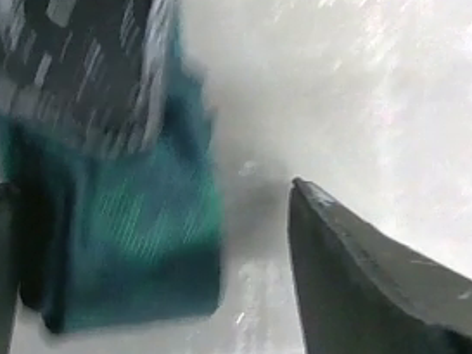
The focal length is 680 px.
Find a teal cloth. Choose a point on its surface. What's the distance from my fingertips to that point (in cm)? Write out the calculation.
Where the fingertips would meet: pixel (155, 200), depth ≈ 14.9 cm
Teal cloth: pixel (120, 232), depth ≈ 12.5 cm
Ahead = object depth − fingertip depth = 12.5 − 14.9 = -2.4 cm
Right of the fingertips ≈ -0.7 cm
Down from the fingertips ≈ 0.3 cm
Straight-line distance = √(ahead² + right² + down²) = √((-2.4)² + (-0.7)² + 0.3²) = 2.5 cm
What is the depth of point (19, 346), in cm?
16.3
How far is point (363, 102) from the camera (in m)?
0.150
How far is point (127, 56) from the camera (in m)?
0.107
